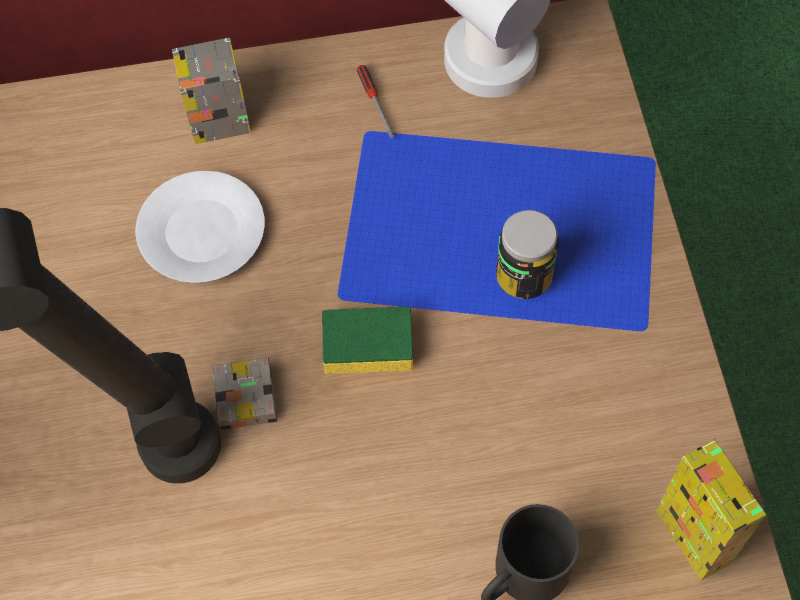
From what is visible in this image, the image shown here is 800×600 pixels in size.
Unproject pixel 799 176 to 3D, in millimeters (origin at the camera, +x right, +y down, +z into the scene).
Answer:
(807, -249, 2680)

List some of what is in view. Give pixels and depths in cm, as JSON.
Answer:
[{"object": "mug", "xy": [534, 554], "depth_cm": 149.7}, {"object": "jar", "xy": [527, 254], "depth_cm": 155.2}]

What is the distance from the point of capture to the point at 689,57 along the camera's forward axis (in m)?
2.82

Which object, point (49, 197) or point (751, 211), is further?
point (751, 211)

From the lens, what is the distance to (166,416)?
54.91 inches

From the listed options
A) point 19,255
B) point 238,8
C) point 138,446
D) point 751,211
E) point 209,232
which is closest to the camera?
point 19,255

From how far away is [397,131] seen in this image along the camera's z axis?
176.5 cm

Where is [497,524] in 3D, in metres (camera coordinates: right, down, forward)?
(0.112, 0.257, 1.518)

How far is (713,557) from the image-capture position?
1.41 meters

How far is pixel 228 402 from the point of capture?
1562 millimetres

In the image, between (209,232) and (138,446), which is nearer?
(138,446)

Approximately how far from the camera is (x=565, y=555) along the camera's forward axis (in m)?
1.50

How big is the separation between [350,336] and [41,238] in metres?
0.43

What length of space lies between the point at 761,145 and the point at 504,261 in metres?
1.31

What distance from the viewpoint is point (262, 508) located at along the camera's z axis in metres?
1.53

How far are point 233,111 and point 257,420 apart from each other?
1.369ft

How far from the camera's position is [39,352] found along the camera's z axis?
162.8 cm

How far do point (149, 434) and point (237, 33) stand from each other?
2.917 feet
